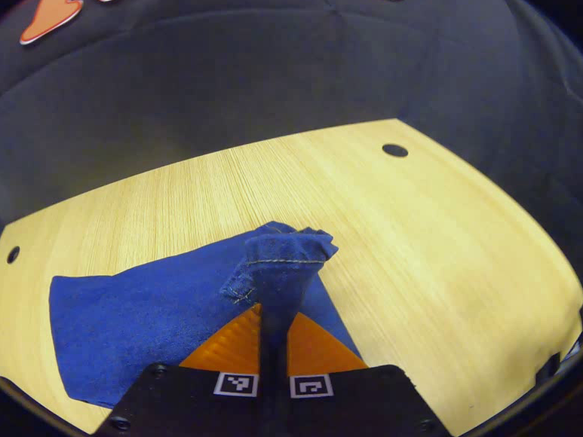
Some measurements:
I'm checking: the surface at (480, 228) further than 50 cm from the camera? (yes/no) No
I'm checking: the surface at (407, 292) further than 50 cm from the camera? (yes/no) No
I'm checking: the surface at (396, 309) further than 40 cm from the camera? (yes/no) No
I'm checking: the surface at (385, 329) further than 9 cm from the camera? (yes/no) Yes
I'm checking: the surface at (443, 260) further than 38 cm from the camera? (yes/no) No
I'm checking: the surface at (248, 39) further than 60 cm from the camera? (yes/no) No
